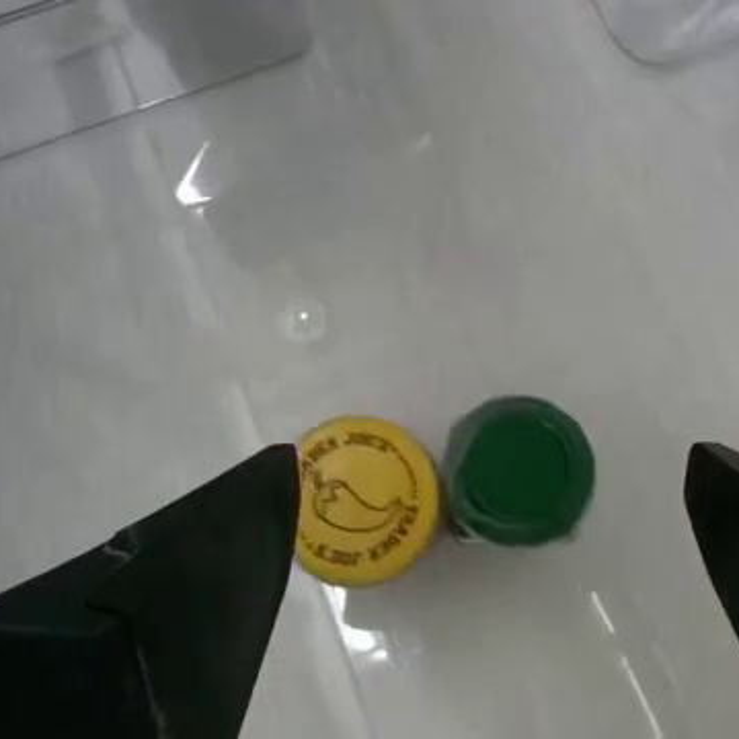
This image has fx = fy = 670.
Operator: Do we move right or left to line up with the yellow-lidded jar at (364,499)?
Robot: From what I can see, left.
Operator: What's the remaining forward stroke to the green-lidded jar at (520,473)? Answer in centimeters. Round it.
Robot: Roughly 8 centimeters.
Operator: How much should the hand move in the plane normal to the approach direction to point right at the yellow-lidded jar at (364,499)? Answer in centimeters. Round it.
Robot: Move 3 centimeters to the left and 5 centimeters down.
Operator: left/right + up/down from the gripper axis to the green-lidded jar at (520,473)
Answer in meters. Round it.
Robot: To line the gripper up with the green-lidded jar at (520,473) in its own frame, it should move 0.01 meters to the right and 0.04 meters down.
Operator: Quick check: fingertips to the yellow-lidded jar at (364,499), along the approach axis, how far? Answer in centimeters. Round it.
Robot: The yellow-lidded jar at (364,499) is 7 centimeters ahead.
